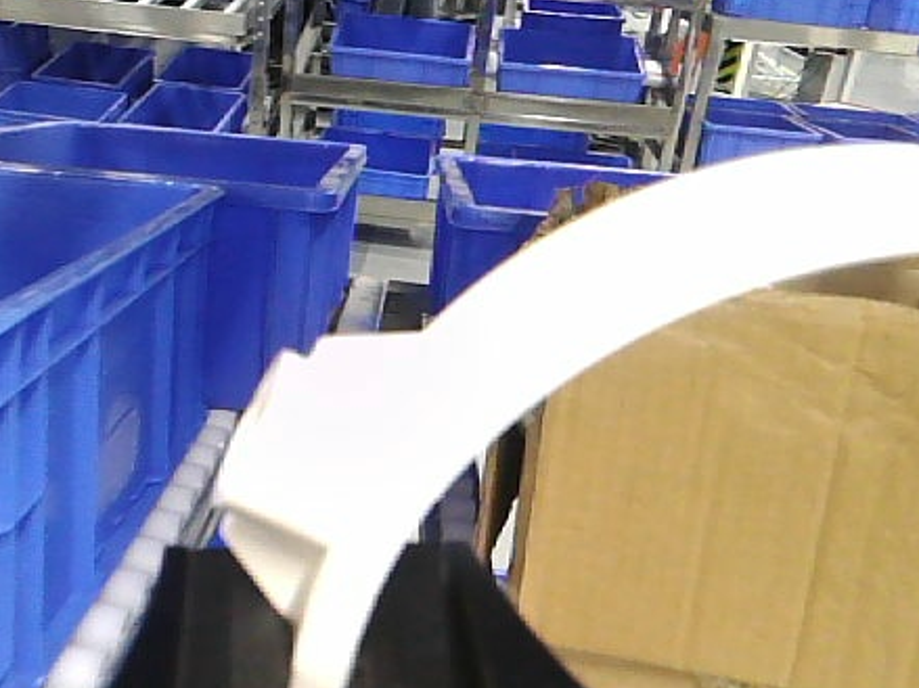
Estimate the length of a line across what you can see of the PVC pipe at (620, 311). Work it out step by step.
Physical span ≈ 7.7 cm
Edge pixels: (257, 583), (843, 146)
Apparent span = √((843 - 257)² + (583 - 146)²) = 731 px
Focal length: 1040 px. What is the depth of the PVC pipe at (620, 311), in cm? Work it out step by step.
Depth = focal length · physical span / apparent span = 1040 · 7.7 / 731 = 11.0 cm
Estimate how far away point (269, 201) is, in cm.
71.1
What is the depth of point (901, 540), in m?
0.38
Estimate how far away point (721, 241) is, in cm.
10.6
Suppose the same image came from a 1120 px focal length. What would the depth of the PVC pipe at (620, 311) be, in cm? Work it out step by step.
Depth = focal length · physical span / apparent span = 1120 · 7.7 / 731 = 11.8 cm
